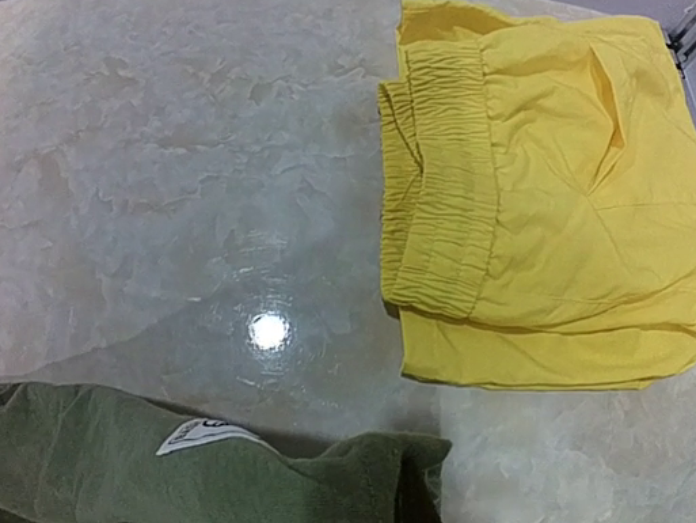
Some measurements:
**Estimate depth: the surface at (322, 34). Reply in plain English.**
Along the camera's viewing axis, the surface at (322, 34) is 339 mm out.

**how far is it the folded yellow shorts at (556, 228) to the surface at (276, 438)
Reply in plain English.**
The direct distance between the folded yellow shorts at (556, 228) and the surface at (276, 438) works out to 208 mm.

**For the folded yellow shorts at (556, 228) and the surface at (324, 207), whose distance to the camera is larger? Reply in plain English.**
Comparing the folded yellow shorts at (556, 228) with the surface at (324, 207), the object at greater depth is the surface at (324, 207).

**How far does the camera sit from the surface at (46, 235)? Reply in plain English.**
From the lens, the surface at (46, 235) is about 287 mm away.

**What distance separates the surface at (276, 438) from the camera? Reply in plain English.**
The range from the camera to the surface at (276, 438) is 262 mm.

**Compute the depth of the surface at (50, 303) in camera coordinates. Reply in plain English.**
The surface at (50, 303) lies at roughly 275 mm from the camera.

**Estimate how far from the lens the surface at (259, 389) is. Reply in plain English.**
The depth of the surface at (259, 389) is 269 mm.

